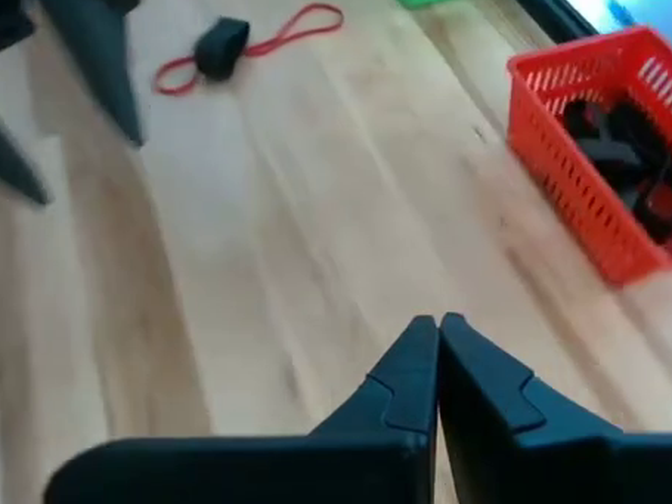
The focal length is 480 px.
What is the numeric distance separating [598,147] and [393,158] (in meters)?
0.127

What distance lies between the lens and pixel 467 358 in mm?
78

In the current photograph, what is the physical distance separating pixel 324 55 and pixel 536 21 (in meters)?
0.179

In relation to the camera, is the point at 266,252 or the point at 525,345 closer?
the point at 525,345

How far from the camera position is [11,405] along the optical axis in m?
0.241

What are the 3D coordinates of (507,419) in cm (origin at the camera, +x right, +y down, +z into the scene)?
(2.2, 2.1, 5.8)

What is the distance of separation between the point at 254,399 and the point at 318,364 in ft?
0.113

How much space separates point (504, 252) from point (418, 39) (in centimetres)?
19.3

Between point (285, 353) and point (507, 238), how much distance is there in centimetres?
14.4

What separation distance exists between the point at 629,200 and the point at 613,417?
5.06 inches

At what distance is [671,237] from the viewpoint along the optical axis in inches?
10.23

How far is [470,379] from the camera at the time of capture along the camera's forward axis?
71mm

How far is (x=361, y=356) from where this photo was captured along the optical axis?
9.68 inches

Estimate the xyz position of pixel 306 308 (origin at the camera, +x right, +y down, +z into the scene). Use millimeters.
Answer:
(-15, 30, 260)

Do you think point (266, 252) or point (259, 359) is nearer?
point (259, 359)

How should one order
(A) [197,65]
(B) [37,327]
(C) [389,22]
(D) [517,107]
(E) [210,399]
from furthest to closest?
(C) [389,22], (A) [197,65], (D) [517,107], (B) [37,327], (E) [210,399]

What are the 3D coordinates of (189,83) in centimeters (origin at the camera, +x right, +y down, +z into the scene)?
(-9.9, -11.6, 34.4)

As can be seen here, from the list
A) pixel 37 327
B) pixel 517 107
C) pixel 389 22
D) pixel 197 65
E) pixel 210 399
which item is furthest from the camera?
pixel 389 22

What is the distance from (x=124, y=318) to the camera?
26.1 cm

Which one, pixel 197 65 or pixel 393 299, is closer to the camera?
pixel 393 299

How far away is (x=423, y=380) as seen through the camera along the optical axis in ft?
0.230

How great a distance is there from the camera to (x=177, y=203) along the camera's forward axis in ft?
0.969

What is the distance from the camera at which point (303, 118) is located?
1.072 feet
